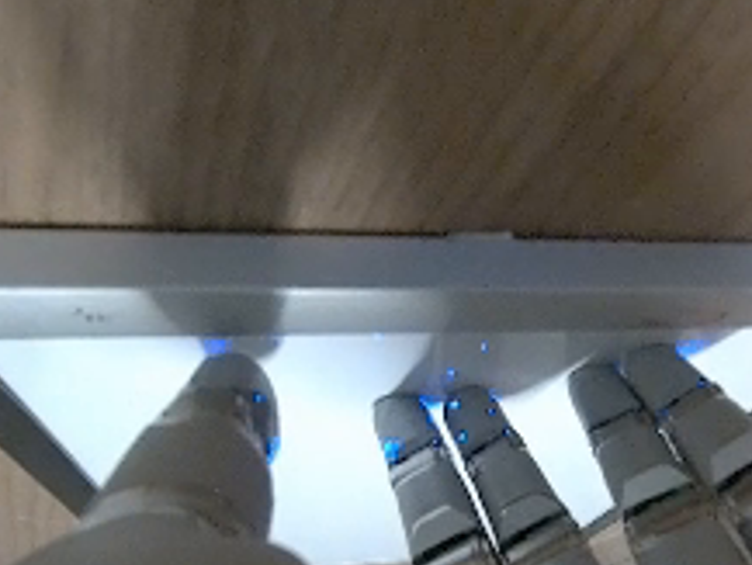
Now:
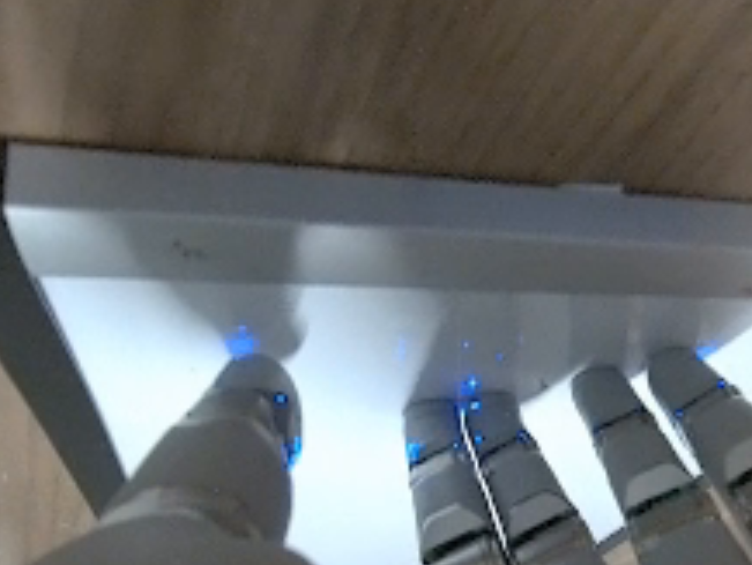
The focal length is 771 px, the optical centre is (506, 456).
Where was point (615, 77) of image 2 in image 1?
[482, 150]
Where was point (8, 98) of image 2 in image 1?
out of view
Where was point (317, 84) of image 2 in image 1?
[190, 160]
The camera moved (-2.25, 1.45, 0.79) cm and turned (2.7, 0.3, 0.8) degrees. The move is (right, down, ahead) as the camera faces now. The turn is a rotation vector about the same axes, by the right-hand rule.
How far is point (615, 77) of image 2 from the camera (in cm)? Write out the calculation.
Match in image 1: (482, 150)
Lens distortion: small, but non-square pixels can throw off triangulation
Depth by eye ≈ 12.2 cm
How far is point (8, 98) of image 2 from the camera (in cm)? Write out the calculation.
Match in image 1: out of view, so can't triangulate
Depth by eye ≈ 11.0 cm
